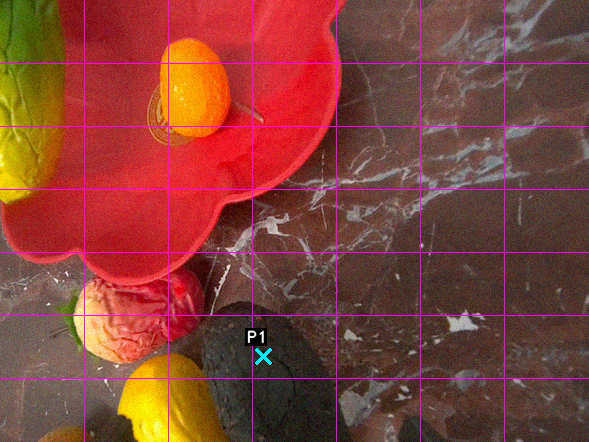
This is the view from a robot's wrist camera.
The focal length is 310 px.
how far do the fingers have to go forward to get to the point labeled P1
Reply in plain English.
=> I'd say 0.031 m.
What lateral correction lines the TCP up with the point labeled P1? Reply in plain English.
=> Around 0.002 m to the right.
